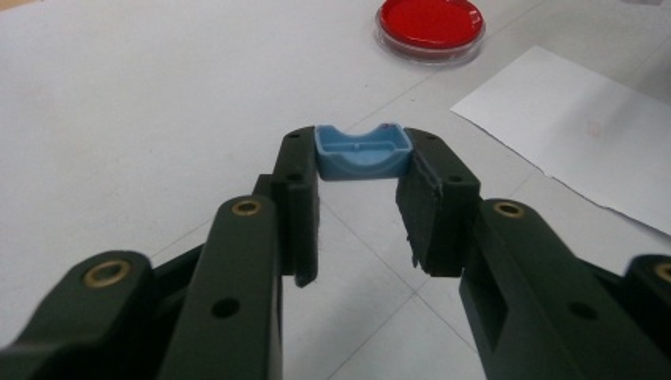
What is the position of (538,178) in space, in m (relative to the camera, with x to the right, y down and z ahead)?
(0.111, -0.007, 0.187)

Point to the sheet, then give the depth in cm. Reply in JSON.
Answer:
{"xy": [578, 143], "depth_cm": 20.1}

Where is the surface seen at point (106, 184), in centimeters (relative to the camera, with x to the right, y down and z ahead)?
(-12.3, -0.3, 18.4)

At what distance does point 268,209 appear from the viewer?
0.070m

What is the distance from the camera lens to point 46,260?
0.159 m

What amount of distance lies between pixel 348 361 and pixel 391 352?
0.018m

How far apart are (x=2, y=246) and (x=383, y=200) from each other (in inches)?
7.31

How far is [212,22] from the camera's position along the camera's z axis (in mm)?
275

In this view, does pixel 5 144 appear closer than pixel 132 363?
No

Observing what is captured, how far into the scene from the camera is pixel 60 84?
23.1 centimetres

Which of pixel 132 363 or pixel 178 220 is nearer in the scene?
pixel 132 363

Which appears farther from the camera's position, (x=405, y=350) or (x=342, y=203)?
(x=342, y=203)

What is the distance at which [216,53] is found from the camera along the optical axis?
0.827 ft

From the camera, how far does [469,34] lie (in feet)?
0.798

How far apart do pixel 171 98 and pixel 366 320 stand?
0.603 ft

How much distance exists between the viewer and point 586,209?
0.175 metres

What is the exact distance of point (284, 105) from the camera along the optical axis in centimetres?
22.0
